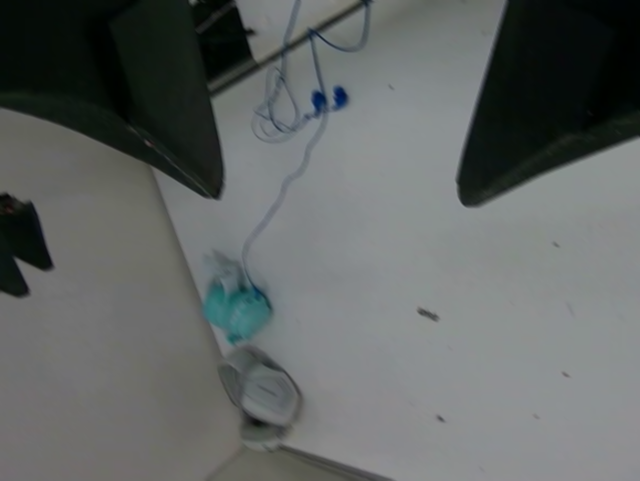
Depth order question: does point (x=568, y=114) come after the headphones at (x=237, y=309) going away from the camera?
No.
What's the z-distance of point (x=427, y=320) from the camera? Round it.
Roughly 23 inches.
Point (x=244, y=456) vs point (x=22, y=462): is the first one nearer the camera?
No.
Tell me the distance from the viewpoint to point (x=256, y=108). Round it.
Roughly 26 inches.
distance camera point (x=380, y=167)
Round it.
Roughly 22 inches.
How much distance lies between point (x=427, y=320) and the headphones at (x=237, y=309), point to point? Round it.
Roughly 13 inches.
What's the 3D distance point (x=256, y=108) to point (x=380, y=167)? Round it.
Roughly 9 inches.
